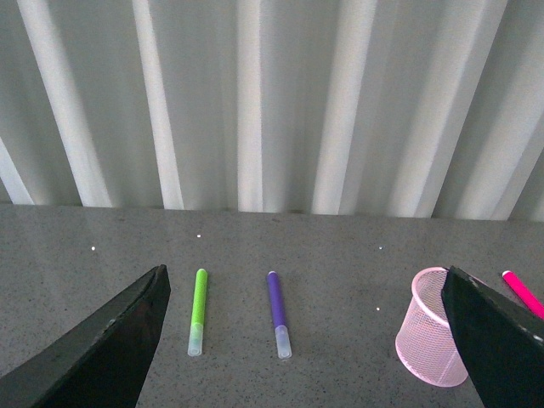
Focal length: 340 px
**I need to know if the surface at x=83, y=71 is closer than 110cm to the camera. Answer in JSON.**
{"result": true}

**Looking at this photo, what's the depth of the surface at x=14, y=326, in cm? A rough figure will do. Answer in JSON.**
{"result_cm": 41}

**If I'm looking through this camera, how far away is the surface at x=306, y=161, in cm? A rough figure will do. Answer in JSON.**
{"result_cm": 65}

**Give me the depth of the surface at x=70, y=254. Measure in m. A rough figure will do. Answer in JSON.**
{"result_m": 0.53}

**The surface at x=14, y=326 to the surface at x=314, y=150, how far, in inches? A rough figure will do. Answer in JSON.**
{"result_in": 20}

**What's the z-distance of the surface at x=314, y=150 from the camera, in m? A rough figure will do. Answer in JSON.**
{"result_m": 0.63}

